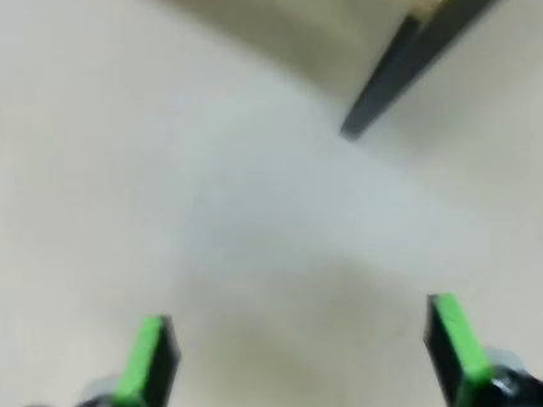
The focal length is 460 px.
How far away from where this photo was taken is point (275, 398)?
254 millimetres

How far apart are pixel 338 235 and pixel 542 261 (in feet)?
0.42

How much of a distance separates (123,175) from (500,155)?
22.3cm

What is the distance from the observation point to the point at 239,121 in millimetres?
261

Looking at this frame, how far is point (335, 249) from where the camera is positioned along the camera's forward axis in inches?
10.14

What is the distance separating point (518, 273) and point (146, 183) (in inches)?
8.90

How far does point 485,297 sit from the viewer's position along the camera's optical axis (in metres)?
0.25

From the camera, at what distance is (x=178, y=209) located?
0.26 metres

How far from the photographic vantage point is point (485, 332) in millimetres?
244

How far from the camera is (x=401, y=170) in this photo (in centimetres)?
25.7

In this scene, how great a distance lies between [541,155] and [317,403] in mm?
199

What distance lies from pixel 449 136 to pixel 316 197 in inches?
3.40

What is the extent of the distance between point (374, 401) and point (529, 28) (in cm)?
25.3

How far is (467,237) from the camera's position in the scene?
0.25 metres

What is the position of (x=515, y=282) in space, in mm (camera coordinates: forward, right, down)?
(247, 145, 48)

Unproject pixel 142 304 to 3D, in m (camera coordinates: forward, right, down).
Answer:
(0.257, -0.074, 0.059)

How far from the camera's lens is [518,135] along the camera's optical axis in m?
0.25

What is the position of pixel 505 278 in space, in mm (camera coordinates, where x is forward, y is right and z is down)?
(247, 138, 46)
